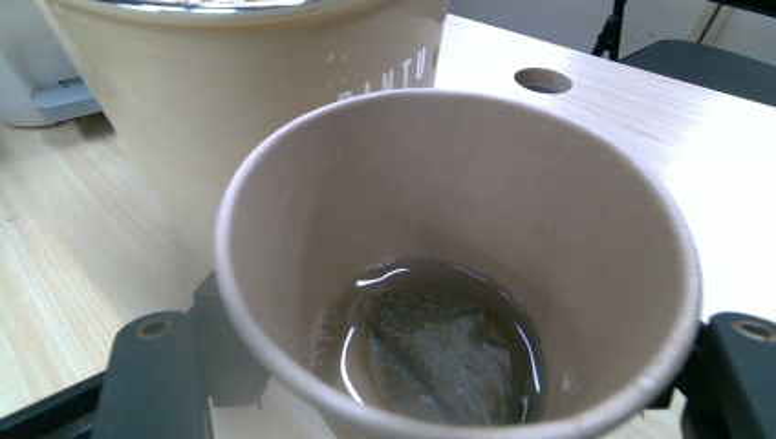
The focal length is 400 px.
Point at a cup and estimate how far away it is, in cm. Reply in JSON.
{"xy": [449, 176], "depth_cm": 11.8}
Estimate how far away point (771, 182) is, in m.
0.253
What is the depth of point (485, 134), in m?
0.101
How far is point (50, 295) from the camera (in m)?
0.188
